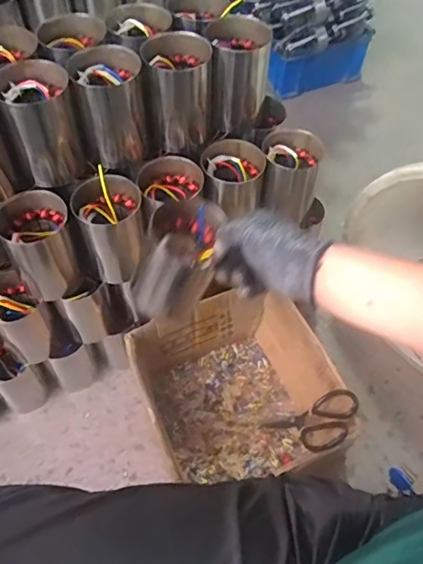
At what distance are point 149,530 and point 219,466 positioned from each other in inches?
17.45

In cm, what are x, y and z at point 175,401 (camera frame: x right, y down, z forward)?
(-6.4, 21.3, 91.1)

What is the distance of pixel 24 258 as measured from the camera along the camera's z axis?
67.6cm

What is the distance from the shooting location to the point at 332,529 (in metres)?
0.41

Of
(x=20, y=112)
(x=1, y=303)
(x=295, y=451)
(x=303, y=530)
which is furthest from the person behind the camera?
(x=295, y=451)

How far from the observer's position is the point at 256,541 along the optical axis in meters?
0.42

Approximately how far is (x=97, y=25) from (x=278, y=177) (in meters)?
0.33

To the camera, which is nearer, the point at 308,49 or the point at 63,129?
the point at 63,129

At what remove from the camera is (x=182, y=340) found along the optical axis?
2.995 ft

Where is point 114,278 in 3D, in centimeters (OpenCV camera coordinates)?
(-14.7, -0.5, 76.6)

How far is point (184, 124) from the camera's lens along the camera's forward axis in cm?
72.4

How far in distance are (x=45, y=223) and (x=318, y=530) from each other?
52.2 centimetres

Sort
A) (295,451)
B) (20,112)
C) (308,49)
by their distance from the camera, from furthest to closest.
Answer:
(308,49) > (295,451) > (20,112)

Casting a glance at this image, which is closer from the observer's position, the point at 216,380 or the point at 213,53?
the point at 213,53

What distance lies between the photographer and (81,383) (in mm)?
951

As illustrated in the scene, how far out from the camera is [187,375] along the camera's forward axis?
0.94m

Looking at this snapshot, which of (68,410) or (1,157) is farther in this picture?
(68,410)

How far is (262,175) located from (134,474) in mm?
529

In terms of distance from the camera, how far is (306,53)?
134.1 centimetres

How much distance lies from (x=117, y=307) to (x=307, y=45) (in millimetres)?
922

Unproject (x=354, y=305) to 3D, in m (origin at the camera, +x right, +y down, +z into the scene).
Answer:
(0.135, 0.022, 0.480)

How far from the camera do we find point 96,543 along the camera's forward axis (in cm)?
39.3

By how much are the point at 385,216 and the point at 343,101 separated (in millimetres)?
520
